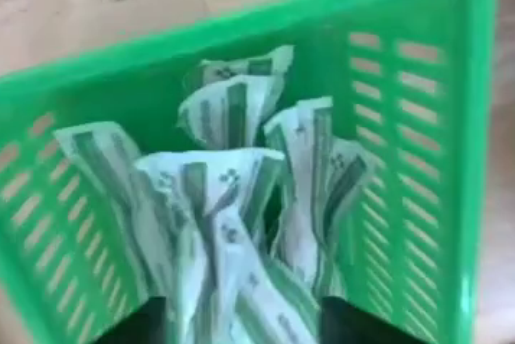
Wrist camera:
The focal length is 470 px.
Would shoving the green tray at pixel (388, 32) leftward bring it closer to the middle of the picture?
Yes
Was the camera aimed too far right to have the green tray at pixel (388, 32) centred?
No
